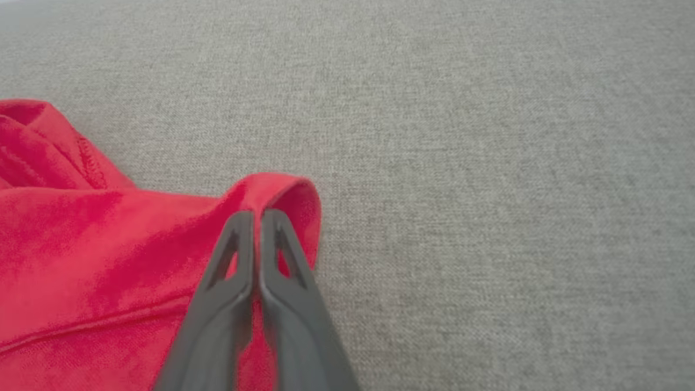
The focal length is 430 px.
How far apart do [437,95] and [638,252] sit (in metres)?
0.08

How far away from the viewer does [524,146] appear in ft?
0.51

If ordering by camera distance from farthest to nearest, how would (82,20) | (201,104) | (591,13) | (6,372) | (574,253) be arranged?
1. (82,20)
2. (591,13)
3. (201,104)
4. (574,253)
5. (6,372)

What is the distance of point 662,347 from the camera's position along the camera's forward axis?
0.11 meters

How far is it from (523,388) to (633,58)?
0.466 feet

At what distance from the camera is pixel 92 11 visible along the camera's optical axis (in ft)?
0.91

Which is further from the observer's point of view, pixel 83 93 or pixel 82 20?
pixel 82 20

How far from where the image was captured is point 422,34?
0.676 ft

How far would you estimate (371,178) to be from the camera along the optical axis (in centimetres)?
15.0

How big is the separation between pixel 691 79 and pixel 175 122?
0.20 m

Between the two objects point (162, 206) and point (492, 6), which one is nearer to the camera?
point (162, 206)

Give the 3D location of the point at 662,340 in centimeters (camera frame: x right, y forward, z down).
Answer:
(7.5, 11.4, 3.5)

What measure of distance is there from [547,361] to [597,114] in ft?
0.31

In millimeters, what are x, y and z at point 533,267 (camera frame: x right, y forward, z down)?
(50, 127, 20)

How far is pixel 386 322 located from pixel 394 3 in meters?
0.17

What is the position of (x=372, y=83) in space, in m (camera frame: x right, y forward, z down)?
(0.010, 0.183, -0.046)

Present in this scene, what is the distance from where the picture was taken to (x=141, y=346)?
10.5 cm

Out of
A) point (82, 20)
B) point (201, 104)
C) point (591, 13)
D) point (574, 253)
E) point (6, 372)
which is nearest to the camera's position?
point (6, 372)

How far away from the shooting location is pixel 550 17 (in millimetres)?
210

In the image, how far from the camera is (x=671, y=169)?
0.15 m

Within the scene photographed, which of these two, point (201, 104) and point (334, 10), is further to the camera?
point (334, 10)

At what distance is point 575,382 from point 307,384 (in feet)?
0.25

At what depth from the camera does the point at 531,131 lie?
6.30 inches
